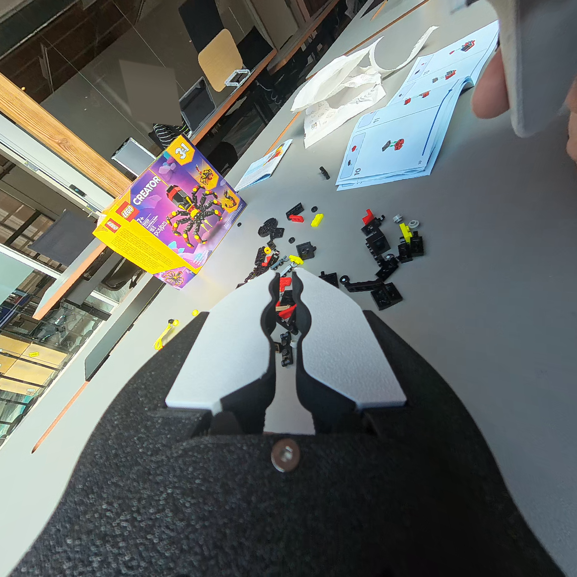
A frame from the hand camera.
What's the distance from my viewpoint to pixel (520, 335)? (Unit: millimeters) Approximately 117mm.
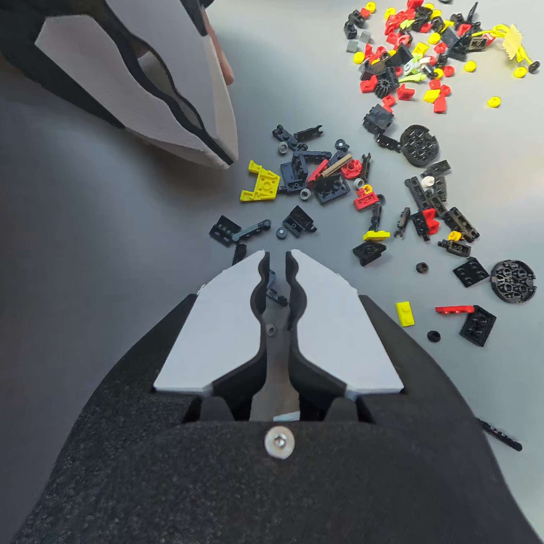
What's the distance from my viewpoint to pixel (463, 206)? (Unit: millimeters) Approximately 186mm.
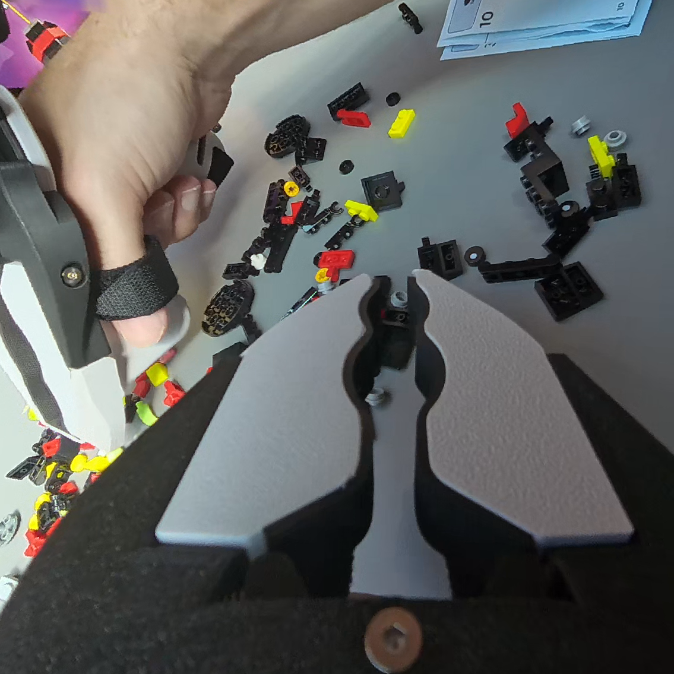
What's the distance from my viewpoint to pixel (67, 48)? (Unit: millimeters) Approximately 180mm.
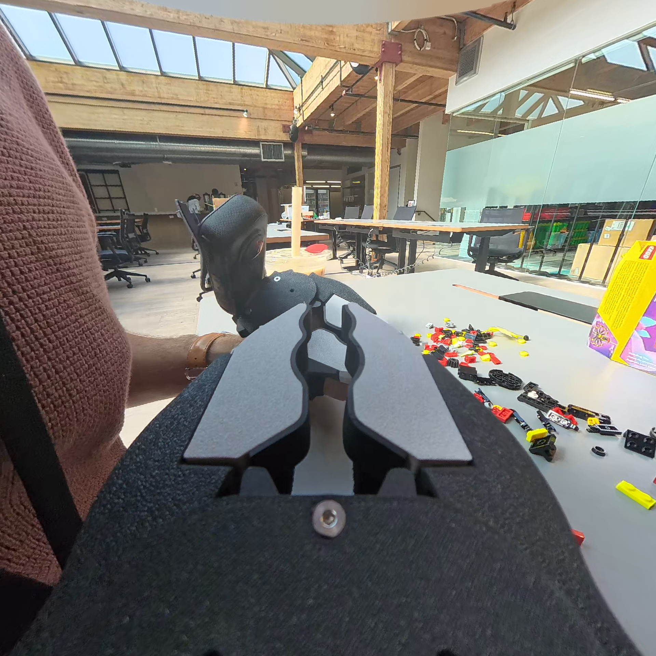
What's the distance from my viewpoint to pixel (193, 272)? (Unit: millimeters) Approximately 4564mm.
